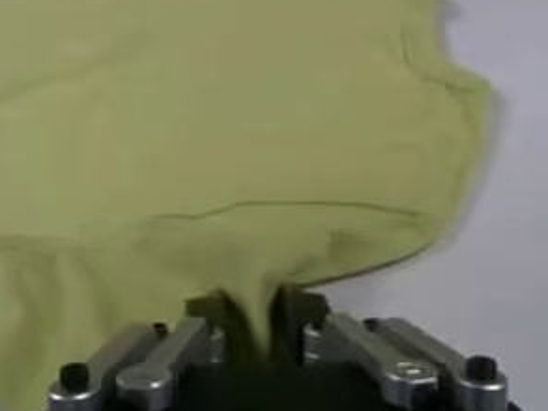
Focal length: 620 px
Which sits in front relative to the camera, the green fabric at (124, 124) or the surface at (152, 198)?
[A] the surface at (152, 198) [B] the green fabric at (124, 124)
A
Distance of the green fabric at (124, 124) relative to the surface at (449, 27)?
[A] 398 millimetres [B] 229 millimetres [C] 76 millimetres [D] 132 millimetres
B
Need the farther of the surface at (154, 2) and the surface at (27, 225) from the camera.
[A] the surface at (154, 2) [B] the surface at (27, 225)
A
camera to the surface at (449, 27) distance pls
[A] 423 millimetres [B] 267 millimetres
A
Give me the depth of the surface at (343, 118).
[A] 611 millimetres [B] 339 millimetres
B
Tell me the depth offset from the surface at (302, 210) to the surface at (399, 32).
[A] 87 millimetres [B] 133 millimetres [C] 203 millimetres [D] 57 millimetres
B
